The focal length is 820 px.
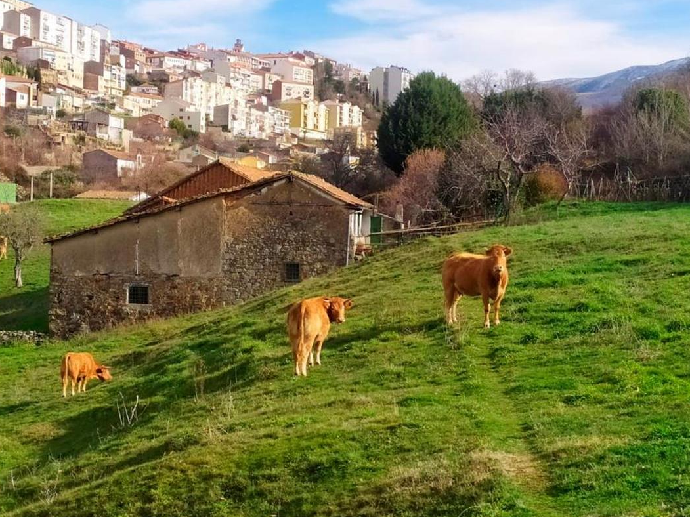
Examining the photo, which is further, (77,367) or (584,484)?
(77,367)

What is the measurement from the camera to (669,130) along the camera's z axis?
4865cm

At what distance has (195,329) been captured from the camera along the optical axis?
83.4ft

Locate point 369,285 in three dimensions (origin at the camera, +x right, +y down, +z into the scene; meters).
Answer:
(0.74, 0.81, 24.90)

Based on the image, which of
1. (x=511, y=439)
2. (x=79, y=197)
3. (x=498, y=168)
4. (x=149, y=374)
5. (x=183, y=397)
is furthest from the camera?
(x=79, y=197)

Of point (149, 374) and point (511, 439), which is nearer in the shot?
point (511, 439)

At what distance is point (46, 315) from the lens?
119ft

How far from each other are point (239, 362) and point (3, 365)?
521 inches

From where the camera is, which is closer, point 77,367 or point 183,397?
point 183,397

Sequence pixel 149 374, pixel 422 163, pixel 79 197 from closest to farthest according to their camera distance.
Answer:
pixel 149 374
pixel 422 163
pixel 79 197

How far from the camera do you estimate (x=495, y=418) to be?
36.7 ft

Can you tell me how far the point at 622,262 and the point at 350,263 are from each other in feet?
45.2

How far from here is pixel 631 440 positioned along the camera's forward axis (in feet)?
31.8

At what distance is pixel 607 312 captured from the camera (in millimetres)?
15859

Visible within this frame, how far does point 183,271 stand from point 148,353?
907cm

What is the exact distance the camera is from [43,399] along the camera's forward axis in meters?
20.9

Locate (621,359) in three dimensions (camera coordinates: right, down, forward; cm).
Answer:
(441, 162, 1310)

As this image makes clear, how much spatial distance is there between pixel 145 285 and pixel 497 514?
1022 inches

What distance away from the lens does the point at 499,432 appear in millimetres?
10641

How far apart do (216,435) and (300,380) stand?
290 cm

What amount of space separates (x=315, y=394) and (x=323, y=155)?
64.0m

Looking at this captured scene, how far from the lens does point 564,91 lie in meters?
75.0

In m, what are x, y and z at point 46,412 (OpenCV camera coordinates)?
(-7.13, 3.68, 19.38)
